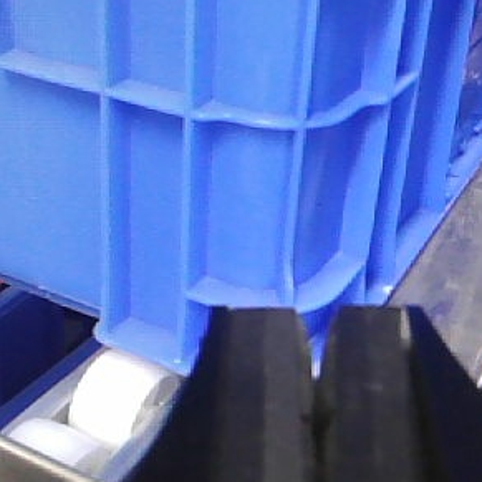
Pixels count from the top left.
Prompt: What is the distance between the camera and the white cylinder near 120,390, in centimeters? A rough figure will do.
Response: 25cm

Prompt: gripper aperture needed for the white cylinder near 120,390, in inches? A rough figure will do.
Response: 1in

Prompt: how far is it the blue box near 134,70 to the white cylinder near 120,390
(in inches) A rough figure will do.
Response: 4in

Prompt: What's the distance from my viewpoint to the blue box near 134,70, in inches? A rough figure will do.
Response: 9in

